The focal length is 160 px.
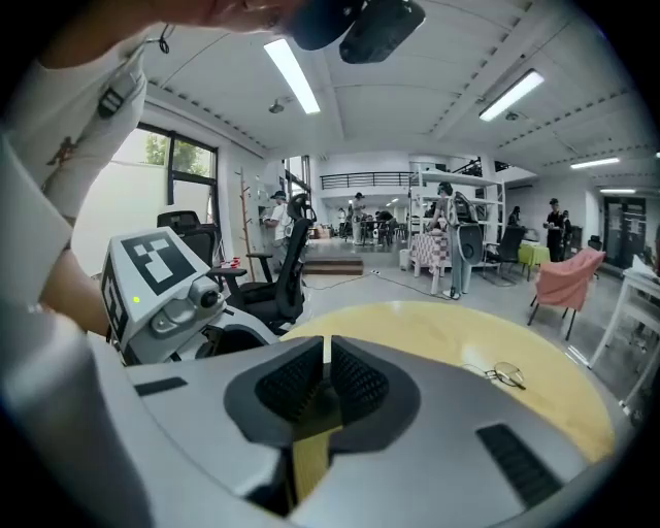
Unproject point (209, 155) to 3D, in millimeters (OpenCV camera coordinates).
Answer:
(-2193, -1937, 2100)

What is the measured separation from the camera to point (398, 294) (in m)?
1.983

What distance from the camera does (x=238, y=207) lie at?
2.531 meters

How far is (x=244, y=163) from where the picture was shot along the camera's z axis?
2.547 meters

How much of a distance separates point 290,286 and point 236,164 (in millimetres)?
2765

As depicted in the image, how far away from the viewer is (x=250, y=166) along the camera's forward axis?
2.701 metres

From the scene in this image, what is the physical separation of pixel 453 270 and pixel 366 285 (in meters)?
1.230

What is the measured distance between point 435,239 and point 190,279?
2.116 meters

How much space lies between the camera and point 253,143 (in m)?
2.573

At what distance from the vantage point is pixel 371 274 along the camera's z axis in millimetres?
2748

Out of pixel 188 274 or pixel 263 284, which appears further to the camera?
pixel 263 284

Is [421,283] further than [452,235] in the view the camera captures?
Yes

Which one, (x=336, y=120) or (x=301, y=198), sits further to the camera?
(x=336, y=120)

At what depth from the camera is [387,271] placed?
2847 millimetres

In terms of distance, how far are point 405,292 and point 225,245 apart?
10.233 feet

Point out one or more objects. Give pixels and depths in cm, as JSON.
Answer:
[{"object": "table", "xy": [464, 340], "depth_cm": 22.4}]

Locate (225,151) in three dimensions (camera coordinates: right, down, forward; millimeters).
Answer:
(-1828, -1927, 2090)

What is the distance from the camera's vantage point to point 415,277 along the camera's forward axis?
8.032ft
